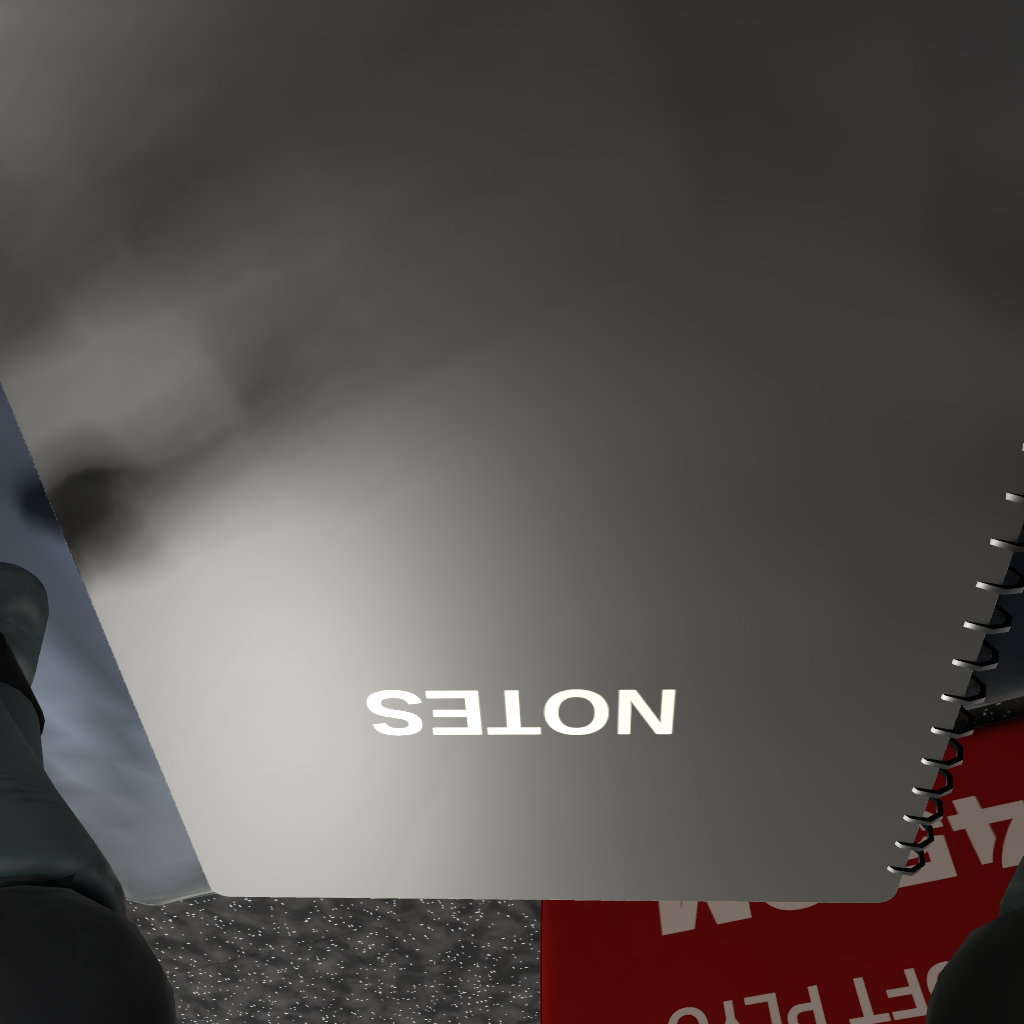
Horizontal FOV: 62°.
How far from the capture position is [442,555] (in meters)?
0.135

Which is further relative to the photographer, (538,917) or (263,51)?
(538,917)

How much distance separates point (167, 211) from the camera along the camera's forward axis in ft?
0.351

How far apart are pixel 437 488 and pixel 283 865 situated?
10.4cm

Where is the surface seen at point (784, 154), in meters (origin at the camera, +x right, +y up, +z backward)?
(0.032, 0.042, -0.100)

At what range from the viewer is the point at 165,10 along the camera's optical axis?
9.5 cm

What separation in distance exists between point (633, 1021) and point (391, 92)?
98.9 cm

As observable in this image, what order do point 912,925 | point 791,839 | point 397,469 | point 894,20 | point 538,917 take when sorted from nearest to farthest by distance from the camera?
point 894,20, point 397,469, point 791,839, point 912,925, point 538,917

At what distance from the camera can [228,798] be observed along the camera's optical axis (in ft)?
0.563

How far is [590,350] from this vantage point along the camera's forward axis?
0.378 ft

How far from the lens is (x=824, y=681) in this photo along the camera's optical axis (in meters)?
0.147

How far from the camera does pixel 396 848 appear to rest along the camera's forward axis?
0.178 meters

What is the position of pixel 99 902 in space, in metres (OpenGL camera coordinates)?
(-0.026, -0.025, -0.054)

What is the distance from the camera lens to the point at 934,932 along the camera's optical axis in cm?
83.4

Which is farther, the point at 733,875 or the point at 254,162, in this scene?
the point at 733,875

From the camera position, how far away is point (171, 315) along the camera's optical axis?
115mm

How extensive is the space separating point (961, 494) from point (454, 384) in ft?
0.249

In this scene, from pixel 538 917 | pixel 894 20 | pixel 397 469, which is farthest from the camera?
pixel 538 917

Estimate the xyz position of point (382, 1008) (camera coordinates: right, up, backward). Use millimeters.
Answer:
(-218, -837, -1435)

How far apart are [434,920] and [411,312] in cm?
133.8

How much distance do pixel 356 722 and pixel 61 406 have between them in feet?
0.242

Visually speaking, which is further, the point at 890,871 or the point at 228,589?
the point at 890,871

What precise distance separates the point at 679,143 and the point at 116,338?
0.078 meters
